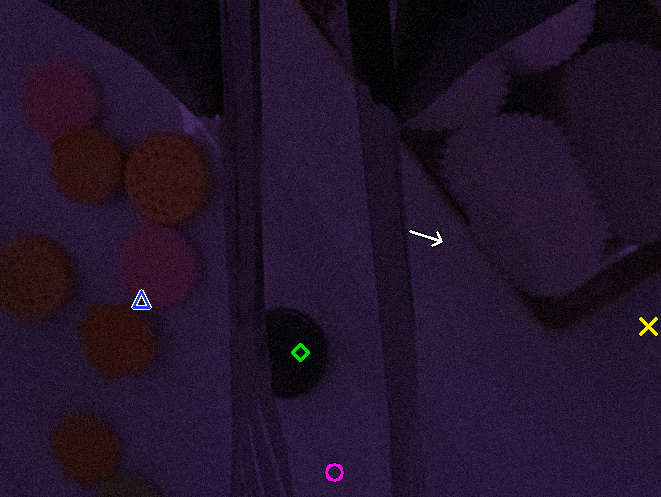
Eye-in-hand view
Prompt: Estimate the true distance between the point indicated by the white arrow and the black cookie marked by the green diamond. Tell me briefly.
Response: About 4 in.

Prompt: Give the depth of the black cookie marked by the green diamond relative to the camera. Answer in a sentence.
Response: The black cookie marked by the green diamond sits about 15 in away.

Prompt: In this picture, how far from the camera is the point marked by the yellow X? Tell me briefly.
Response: About 14 in from the camera.

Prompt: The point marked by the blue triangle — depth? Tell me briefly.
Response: Close to 15 in.

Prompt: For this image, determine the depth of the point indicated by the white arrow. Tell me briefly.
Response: Around 14 in.

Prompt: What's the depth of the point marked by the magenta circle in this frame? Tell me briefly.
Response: Roughly 15 in.

